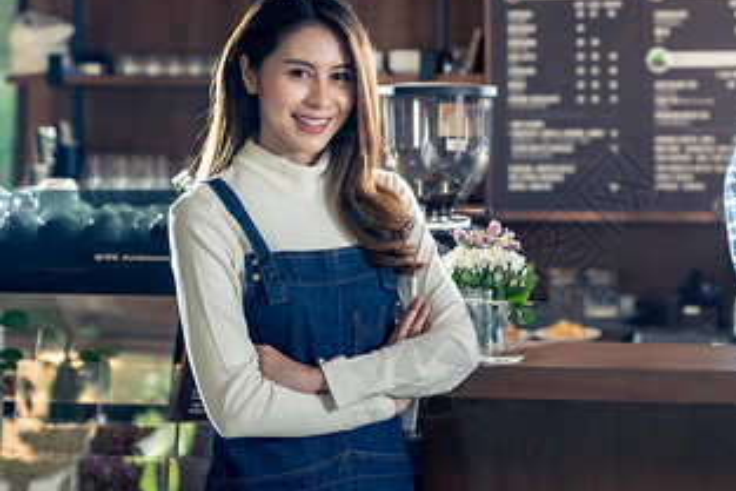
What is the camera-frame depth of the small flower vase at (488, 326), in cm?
210.4
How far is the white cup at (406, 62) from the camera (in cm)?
458.6
